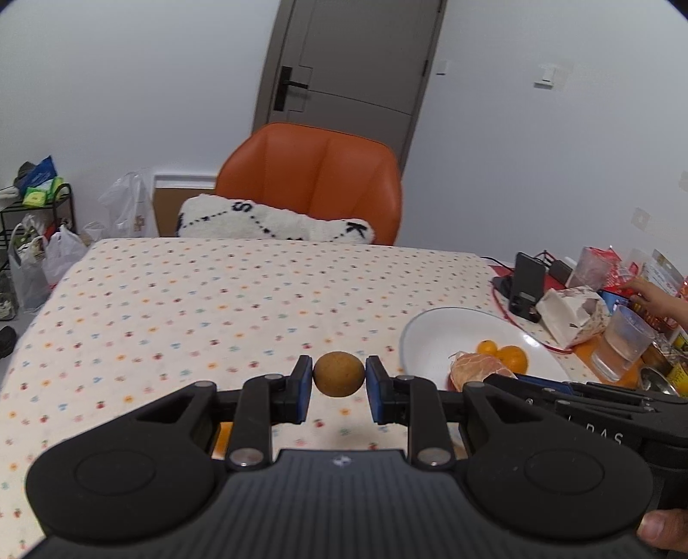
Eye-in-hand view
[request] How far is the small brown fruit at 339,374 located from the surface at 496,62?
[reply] Approximately 1529 mm.
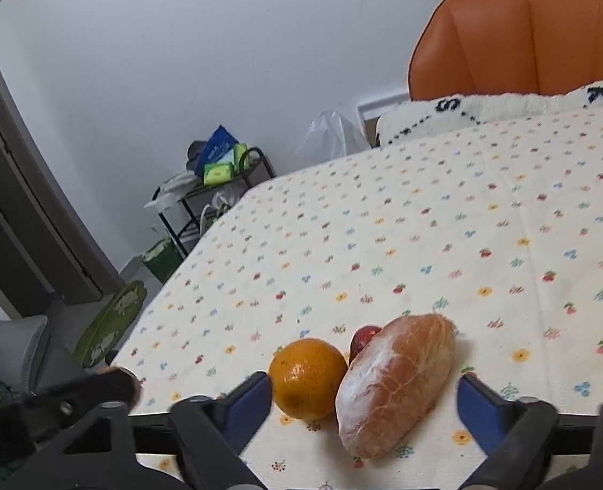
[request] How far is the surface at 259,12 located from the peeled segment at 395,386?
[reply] Approximately 1779 mm.
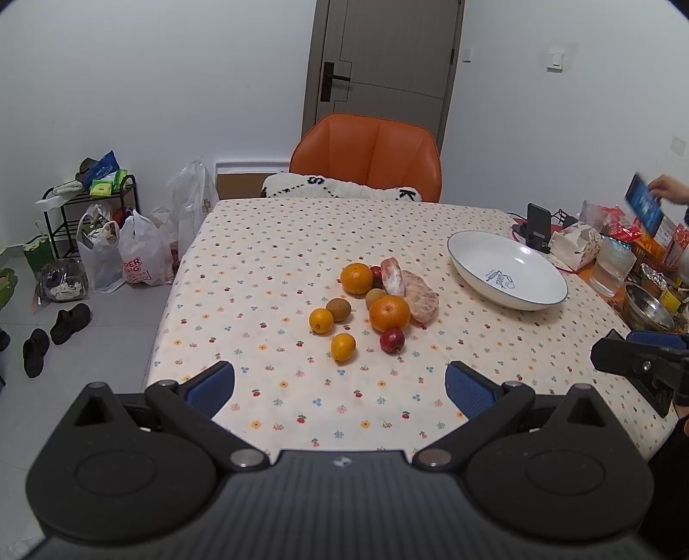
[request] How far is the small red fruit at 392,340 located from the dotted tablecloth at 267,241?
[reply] Approximately 272 mm.
